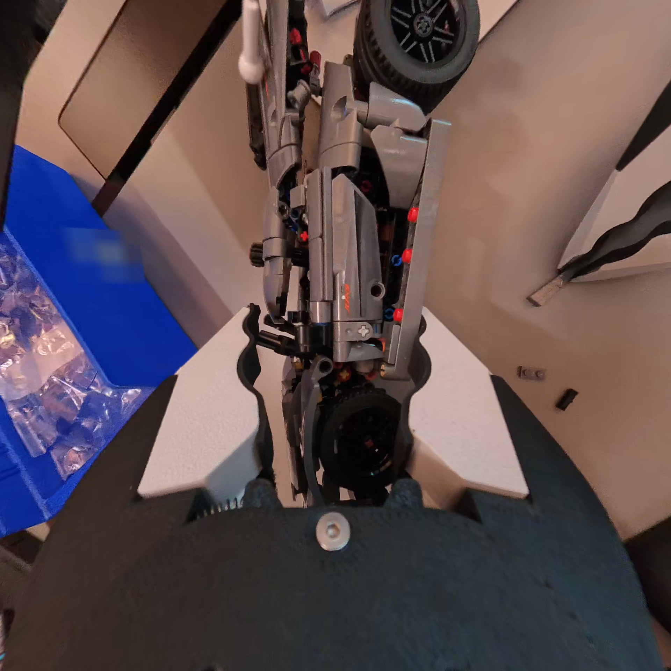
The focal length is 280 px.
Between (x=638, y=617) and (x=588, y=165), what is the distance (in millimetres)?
245

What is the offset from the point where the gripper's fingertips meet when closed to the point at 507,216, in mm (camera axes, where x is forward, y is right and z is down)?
(49, 122, -69)

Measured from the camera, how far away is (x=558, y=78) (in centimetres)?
18.9

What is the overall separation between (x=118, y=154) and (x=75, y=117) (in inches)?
2.71

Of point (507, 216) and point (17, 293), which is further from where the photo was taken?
point (17, 293)

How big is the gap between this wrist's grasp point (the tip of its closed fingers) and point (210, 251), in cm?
17.0

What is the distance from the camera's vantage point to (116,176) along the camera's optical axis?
28.3cm

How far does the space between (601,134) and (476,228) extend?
3.60 inches

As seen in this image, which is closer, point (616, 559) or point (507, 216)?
point (616, 559)

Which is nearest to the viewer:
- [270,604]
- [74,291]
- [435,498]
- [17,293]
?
[270,604]

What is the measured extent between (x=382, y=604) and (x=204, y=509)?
0.135ft

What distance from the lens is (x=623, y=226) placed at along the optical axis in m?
0.164

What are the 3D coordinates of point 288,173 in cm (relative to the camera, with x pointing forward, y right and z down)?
(12.0, -2.0, -6.9)

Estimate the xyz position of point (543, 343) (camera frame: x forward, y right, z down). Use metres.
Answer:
(0.200, 0.148, 0.006)

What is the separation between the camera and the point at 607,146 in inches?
7.25

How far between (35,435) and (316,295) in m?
0.334

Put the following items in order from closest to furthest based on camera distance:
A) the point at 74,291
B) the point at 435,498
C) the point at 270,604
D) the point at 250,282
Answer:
the point at 270,604
the point at 435,498
the point at 74,291
the point at 250,282

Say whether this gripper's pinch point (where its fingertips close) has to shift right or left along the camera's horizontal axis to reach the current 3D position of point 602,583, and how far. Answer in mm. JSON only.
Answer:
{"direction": "right", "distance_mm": 44}

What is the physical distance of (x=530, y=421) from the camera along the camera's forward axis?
0.241 feet

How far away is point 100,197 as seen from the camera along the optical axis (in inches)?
11.37

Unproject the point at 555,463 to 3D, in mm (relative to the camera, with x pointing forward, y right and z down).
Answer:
(64, 50, 29)

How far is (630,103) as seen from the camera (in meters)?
0.180

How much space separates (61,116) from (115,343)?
29.2 cm

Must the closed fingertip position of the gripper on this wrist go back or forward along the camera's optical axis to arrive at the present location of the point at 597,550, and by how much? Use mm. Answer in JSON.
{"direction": "back", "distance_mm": 102}

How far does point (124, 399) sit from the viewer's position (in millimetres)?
277

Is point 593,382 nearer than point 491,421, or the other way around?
point 491,421

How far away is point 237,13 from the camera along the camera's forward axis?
245mm
